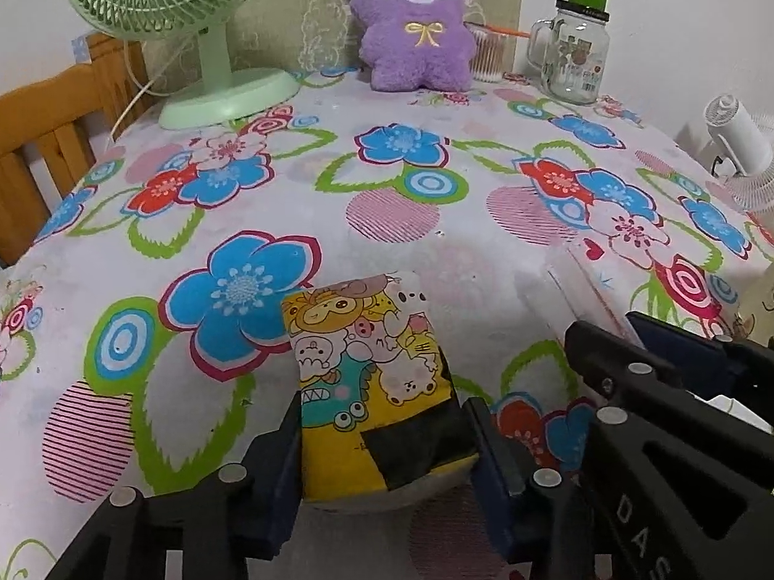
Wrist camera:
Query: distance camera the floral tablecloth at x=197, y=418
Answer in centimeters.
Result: 13.1 cm from the camera.
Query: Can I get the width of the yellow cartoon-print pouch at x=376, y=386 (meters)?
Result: 0.044 m
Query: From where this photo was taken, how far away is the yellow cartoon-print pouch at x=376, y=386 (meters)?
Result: Depth: 0.107 m.
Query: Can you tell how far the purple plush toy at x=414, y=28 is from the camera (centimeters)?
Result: Estimated at 33.8 cm.
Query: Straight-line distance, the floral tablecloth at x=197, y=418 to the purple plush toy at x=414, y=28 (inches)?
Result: Somewhere around 16.5 in.
